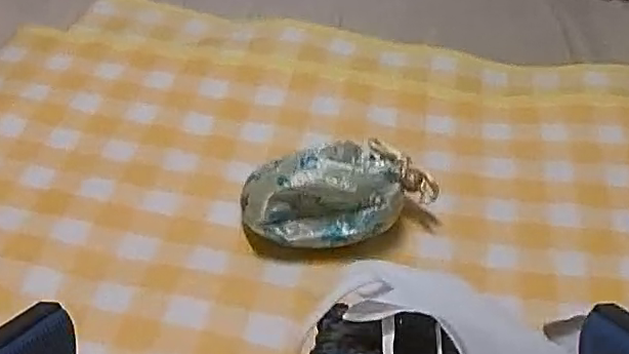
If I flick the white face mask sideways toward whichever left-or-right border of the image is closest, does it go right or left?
right
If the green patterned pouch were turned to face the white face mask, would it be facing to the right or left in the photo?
right
